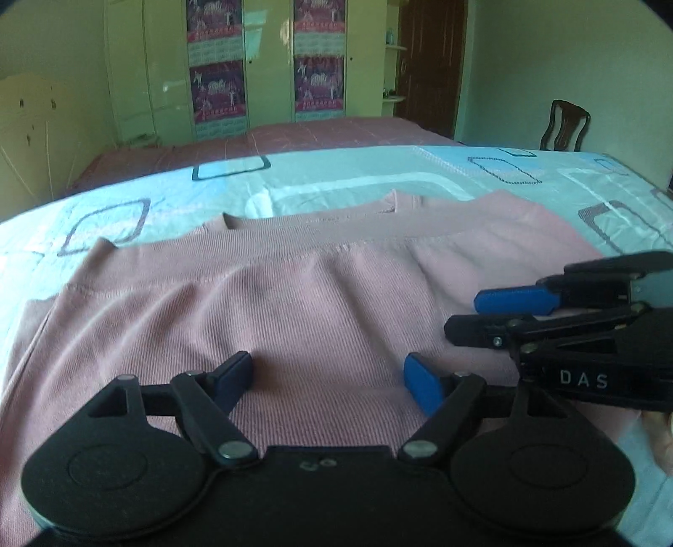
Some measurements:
Could you estimate how far the pink bedspread at (336, 134) is from the camera? Roughly is fine.
1.4 metres.
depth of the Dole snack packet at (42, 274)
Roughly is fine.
Can't see any Dole snack packet.
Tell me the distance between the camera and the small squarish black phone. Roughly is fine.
Not in this picture.
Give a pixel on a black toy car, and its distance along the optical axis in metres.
Not in this picture.
